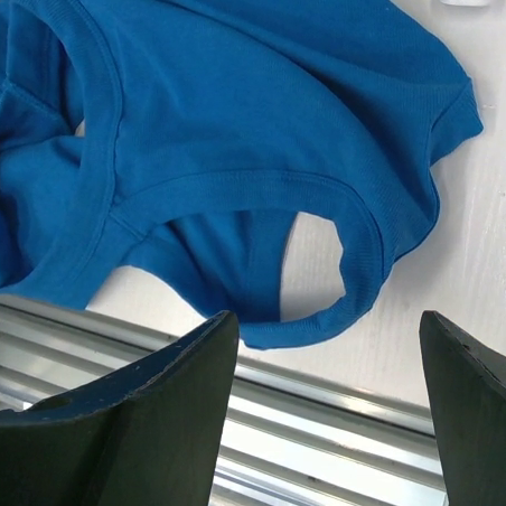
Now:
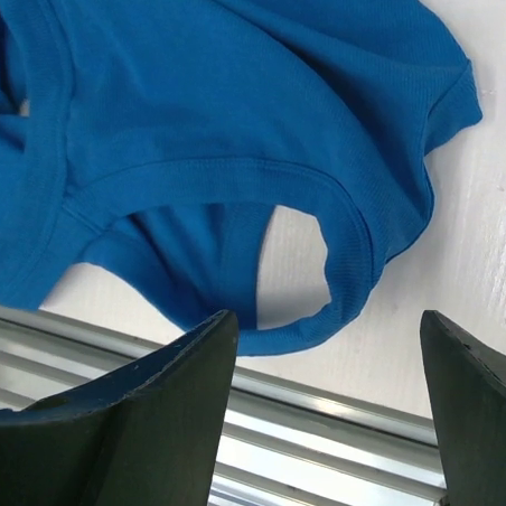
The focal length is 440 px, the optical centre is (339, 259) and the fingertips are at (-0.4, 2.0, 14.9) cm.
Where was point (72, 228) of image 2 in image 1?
[117, 234]
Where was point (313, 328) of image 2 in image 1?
[330, 319]
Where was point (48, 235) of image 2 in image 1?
[97, 240]
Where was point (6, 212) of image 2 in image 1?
[62, 220]
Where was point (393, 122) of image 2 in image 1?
[401, 135]
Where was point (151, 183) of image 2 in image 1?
[188, 193]
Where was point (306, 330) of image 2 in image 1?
[323, 321]
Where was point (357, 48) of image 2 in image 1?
[369, 71]
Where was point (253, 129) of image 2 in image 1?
[278, 144]
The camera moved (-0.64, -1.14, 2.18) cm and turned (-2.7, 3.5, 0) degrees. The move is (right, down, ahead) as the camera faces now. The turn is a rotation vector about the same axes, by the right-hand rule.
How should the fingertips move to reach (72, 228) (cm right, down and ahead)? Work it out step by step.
In image 1: (117, 234)
Lens distortion: small
Without the rotation = (117, 234) rotated by (2.7, -3.5, 0) degrees = (81, 212)
Disparity in y = 212 - 228 = -16 px
Pixels from centre = 212 - 259 = -47 px
Depth = (focal length * move down - pixels from centre * move ahead) / disparity = (440 * (-1.14) - (-47) * 2.18) / (-16) = (-501.6 - (-102.46)) / (-16) = -399.14 / (-16) = 24.9 cm
Right of the camera ≈ -15.3 cm
Down from the camera ≈ -1.7 cm
From the fingertips = (right, down, depth) - fingertips = (-15.3, -1.7, 24.9) - (-0.4, 2.0, 14.9) = (-14.9, -3.7, 10.0) cm
Is that point where the fingertips would close? no
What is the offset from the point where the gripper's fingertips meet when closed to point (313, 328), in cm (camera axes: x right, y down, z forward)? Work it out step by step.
In image 1: (330, 319)
Lens distortion: small
Without the rotation = (330, 319) rotated by (2.7, -3.5, 0) degrees = (303, 298)
Disparity in y = 298 - 328 = -30 px
Pixels from centre = 298 - 259 = 39 px
Depth = (focal length * move down - pixels from centre * move ahead) / disparity = (440 * (-1.14) - 39 * 2.18) / (-30) = (-501.6 - 85.02) / (-30) = -586.62 / (-30) = 19.6 cm
Right of the camera = (x - centre x) * depth / focal length = (313 - 339) * 19.6 / 440 = -1.2 cm
Down from the camera = (y - centre y) * depth / focal length = (328 - 259) * 19.6 / 440 = 3.1 cm
From the fingertips = (right, down, depth) - fingertips = (-1.2, 3.1, 19.6) - (-0.4, 2.0, 14.9) = (-0.8, 1.1, 4.7) cm
Is that point where the fingertips would close? no
